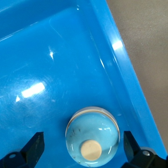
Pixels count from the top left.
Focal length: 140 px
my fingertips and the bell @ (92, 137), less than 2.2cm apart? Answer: No.
